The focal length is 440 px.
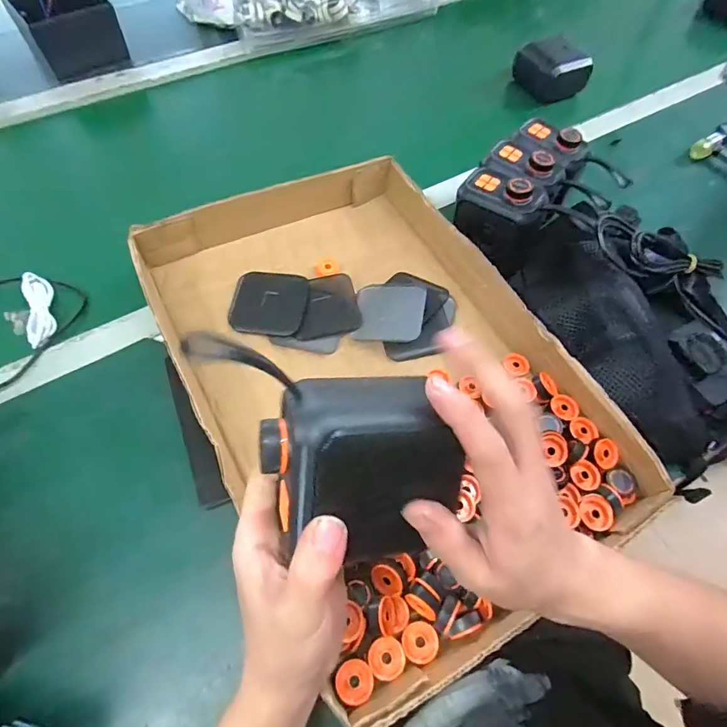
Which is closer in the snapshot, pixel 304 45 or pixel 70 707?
pixel 70 707

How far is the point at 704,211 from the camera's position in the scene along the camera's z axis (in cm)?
57.9

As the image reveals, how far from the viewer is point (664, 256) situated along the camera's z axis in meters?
0.473

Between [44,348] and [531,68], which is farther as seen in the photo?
[531,68]

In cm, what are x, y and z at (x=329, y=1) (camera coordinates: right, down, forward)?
(-5.5, -58.7, 71.6)

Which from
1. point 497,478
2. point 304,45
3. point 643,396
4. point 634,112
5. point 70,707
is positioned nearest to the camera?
point 497,478

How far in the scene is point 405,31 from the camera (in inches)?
30.81

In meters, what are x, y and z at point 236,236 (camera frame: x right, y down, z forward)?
(-0.144, -0.144, 0.504)

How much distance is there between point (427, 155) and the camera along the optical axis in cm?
84.6

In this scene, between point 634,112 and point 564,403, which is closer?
point 564,403

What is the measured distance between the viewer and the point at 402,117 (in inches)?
33.05

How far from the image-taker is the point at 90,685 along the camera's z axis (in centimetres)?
31.7

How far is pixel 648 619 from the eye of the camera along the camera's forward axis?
270 millimetres

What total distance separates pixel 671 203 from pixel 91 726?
0.830 meters

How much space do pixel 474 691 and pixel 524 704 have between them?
0.058 m

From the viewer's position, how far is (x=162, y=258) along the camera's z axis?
46.5 cm

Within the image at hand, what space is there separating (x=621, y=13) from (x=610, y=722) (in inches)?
62.69

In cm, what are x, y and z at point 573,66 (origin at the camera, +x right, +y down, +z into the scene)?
(31.2, -44.0, 65.6)

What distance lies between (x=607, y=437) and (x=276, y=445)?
1.066 feet

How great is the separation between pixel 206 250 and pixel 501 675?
539 mm

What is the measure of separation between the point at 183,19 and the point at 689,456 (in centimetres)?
101.6

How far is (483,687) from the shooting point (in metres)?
0.434

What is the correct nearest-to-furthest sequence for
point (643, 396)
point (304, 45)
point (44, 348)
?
point (643, 396) < point (44, 348) < point (304, 45)
